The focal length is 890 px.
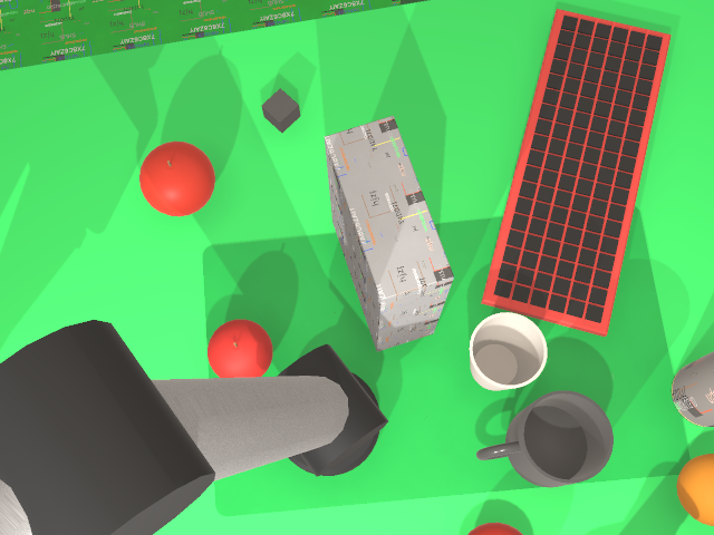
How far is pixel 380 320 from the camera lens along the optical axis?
2.578ft

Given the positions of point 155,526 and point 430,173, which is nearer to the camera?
point 155,526

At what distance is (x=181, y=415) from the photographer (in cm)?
43.7

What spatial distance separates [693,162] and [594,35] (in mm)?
180

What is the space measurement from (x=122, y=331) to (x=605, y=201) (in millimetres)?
532

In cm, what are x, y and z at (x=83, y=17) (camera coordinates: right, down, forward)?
(-63.0, -57.6, 202.1)

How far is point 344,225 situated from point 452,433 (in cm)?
24.2

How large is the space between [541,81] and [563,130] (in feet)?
0.21

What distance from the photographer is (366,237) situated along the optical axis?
2.390ft

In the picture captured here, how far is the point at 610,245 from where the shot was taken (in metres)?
0.94

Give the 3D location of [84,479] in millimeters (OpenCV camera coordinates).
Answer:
(-112, 87, 360)

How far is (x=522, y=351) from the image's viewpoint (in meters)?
0.90

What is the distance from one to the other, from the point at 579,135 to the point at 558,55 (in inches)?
3.91

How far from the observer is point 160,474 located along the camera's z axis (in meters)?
0.37

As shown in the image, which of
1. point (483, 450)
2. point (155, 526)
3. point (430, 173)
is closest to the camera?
point (155, 526)

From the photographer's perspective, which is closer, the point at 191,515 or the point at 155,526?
the point at 155,526

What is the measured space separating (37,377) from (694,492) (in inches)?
26.15

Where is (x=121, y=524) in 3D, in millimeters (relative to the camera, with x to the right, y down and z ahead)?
(-95, 104, 355)

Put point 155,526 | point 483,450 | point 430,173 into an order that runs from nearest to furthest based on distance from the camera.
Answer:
1. point 155,526
2. point 483,450
3. point 430,173

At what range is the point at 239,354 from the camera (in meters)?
0.86

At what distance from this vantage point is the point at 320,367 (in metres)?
0.78

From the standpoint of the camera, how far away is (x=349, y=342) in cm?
92.9
